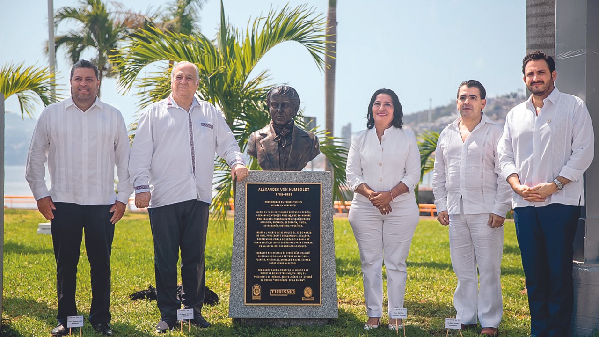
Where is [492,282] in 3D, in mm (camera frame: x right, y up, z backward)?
(1728, -1019, -4770)

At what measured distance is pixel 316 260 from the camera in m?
4.95

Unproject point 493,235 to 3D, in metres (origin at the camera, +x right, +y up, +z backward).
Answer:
(1.72, -0.59, -4.72)

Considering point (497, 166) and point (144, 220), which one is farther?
point (144, 220)

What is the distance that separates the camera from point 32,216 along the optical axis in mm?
19250

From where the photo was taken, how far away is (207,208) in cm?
500

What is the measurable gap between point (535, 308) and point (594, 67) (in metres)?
2.14

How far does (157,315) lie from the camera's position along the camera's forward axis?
5449 millimetres

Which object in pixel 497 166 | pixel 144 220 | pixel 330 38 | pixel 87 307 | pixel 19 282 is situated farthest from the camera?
pixel 144 220

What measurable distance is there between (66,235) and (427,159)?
602cm

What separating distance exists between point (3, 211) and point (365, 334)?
3335 mm

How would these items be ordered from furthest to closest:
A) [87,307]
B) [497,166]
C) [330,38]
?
[330,38], [87,307], [497,166]

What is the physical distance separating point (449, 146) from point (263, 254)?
1989mm

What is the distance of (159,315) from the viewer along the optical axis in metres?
5.45

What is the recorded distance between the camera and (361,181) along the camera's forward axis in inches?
193

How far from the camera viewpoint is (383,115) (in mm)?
4887

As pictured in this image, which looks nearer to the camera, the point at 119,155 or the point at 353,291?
the point at 119,155

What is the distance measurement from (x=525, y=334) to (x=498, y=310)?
334mm

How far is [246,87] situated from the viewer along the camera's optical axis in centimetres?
724

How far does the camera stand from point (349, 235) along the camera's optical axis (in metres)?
13.9

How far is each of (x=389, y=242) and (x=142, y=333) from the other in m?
2.36

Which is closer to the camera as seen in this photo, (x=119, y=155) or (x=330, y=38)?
(x=119, y=155)

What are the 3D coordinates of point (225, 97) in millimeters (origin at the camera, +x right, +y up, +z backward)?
(-974, 937, -7023)
